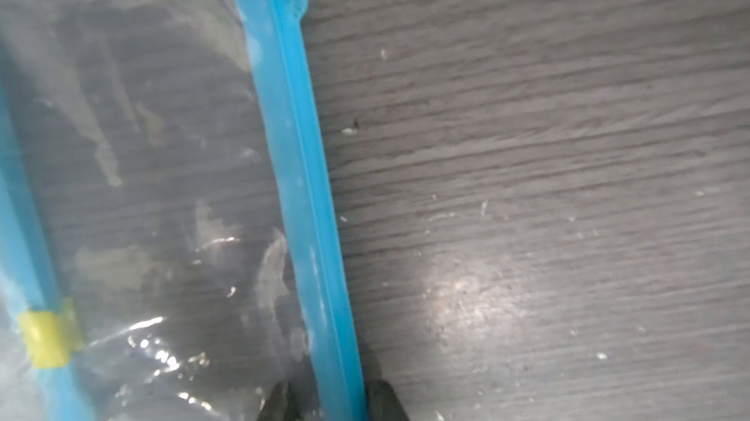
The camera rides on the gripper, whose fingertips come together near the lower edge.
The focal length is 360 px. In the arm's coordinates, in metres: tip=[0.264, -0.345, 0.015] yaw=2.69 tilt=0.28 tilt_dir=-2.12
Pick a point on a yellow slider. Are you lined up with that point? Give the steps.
Yellow slider: at (51, 333)
Spot straight below the gripper: (325, 405)
Offset right in the picture ~ -0.065 m
Offset up in the picture ~ 0.023 m
Picture right, in the arm's axes = (cos(yaw), sin(yaw)) = (cos(2.69), sin(2.69)) = (-0.900, 0.436)
Picture up, in the arm's axes = (-sin(yaw), cos(yaw)) = (-0.436, -0.900)
Move = offset right * picture right + offset up * picture up = -0.065 * (-0.900, 0.436) + 0.023 * (-0.436, -0.900) = (0.048, -0.049) m
Target = tip + move = (0.264, -0.345) + (0.048, -0.049) = (0.312, -0.394) m
Distance to move = sqrt(0.048**2 + (-0.049)**2) = 0.069 m
Lined up (within 0.02 m)? 0.069 >= 0.02, so no
